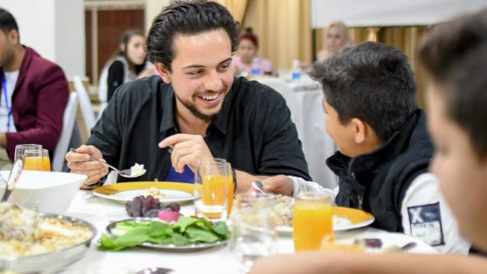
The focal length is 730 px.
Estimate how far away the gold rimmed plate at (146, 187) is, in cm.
210.0
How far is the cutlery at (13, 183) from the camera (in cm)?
170.7
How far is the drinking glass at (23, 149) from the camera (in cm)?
206.4
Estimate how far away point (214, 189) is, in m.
1.73
